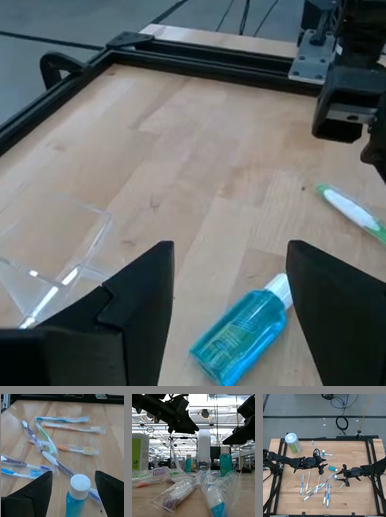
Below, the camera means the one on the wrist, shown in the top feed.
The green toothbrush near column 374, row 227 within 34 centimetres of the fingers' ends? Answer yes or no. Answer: yes
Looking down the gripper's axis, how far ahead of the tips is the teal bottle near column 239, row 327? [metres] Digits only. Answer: 0.098
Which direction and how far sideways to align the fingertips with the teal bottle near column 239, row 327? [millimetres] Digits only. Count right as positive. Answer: +19
